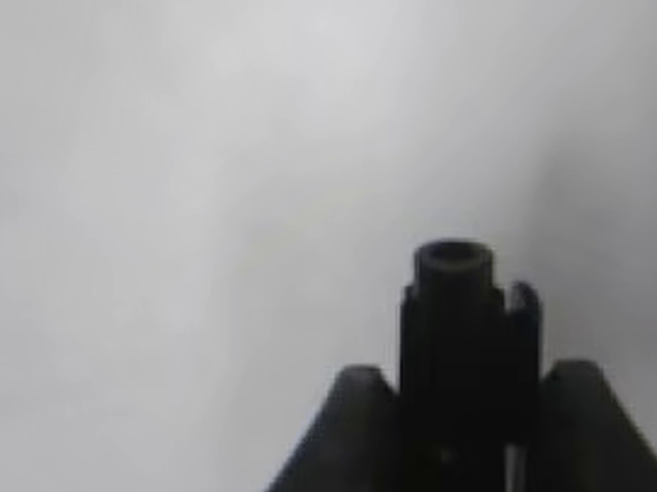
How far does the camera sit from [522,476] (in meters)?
0.114

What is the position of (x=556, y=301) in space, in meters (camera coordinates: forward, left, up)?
(0.174, -0.034, -0.008)

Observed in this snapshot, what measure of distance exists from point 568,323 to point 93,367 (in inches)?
2.84

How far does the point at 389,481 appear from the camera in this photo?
0.328 ft

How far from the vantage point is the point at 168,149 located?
0.176 metres

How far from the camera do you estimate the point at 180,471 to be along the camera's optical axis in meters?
0.190

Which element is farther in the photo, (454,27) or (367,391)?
(454,27)

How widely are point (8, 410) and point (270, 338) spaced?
0.139 ft

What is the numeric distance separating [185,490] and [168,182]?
0.161ft

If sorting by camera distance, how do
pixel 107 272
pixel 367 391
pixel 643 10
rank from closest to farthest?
pixel 367 391
pixel 643 10
pixel 107 272

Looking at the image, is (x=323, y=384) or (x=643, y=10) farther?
(x=323, y=384)

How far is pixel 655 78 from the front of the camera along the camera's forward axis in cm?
16.3

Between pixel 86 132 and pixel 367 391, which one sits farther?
pixel 86 132

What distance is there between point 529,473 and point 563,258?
63 mm

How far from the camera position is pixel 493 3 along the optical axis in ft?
0.534

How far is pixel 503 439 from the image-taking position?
11.2cm

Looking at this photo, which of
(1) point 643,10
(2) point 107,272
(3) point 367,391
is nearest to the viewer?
(3) point 367,391

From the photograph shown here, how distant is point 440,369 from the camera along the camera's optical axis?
11.0 centimetres

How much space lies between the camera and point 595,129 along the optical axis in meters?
0.166

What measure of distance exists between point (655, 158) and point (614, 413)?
71 millimetres

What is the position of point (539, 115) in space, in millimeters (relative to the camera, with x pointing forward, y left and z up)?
(166, -30, 19)

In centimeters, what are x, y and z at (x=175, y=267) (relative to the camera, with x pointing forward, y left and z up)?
(18.1, 2.2, -0.3)

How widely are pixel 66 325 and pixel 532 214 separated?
2.83 inches
